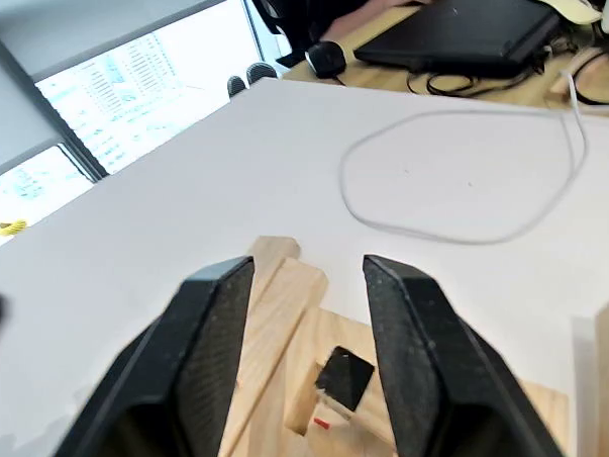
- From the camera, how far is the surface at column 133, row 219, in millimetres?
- About 364 mm.
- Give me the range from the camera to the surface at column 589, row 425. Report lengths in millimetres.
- About 142 mm.
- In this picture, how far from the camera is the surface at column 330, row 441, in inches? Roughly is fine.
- Roughly 6 in.
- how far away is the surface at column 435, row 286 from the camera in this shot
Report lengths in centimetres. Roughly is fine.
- Depth: 7 cm.
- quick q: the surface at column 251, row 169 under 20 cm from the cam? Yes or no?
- No
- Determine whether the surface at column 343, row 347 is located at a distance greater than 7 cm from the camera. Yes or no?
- Yes
